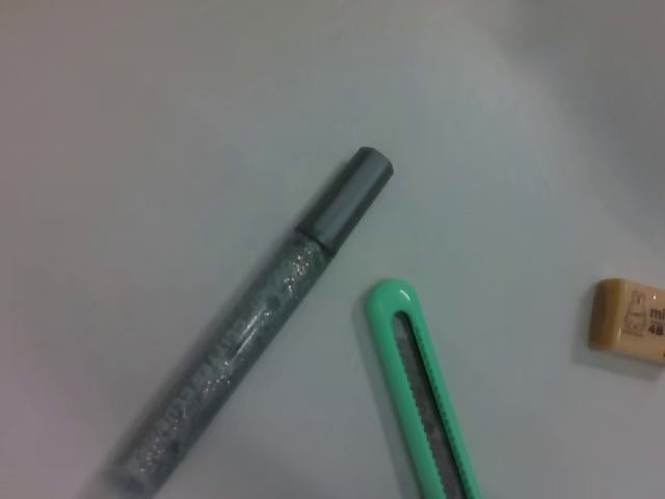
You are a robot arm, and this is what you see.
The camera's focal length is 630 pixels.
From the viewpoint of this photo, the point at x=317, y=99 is 19.4cm away.
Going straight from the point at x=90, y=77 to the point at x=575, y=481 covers 19.1cm.
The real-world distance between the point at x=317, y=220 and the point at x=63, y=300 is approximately 7.2cm.
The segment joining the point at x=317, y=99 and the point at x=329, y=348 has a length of 7.6cm.
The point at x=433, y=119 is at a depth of 20.3cm.
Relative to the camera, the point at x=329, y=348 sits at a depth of 18.8cm.
